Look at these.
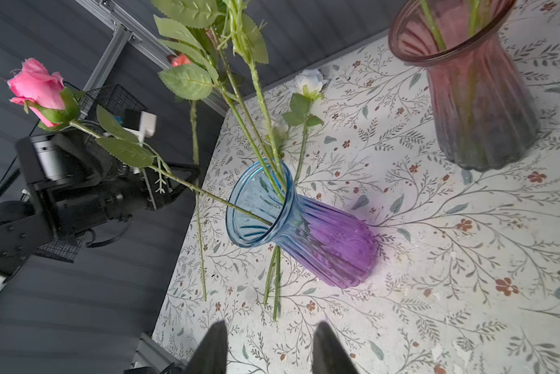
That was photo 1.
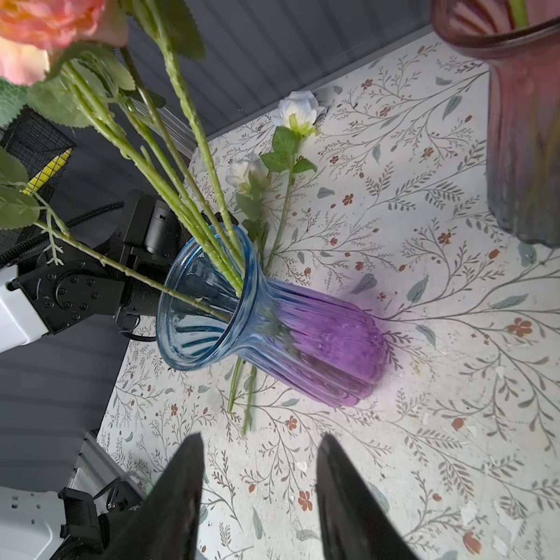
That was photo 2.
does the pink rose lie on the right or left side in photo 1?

Left.

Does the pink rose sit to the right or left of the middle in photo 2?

Left.

